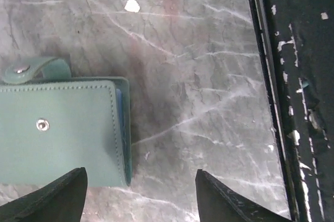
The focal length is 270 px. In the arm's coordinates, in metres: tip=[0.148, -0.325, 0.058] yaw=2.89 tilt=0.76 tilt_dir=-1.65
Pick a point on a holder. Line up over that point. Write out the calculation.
Holder: at (51, 133)
Spot straight below the gripper: (153, 158)
Error right in the image ≈ -0.067 m
Error up in the image ≈ 0.020 m
Image right, in the arm's axes = (cos(yaw), sin(yaw)) = (cos(2.89), sin(2.89)) = (-0.969, 0.249)
Image up, in the arm's axes = (-sin(yaw), cos(yaw)) = (-0.249, -0.969)
Move = error right · image right + error up · image up = -0.067 · (-0.969, 0.249) + 0.020 · (-0.249, -0.969) = (0.060, -0.036) m
New position = tip + move = (0.148, -0.325) + (0.060, -0.036) = (0.208, -0.361) m
Length of the move = √(0.060² + (-0.036)²) = 0.070 m
Lined up to begin with (within 0.02 m)? 0.070 ≥ 0.02, so no
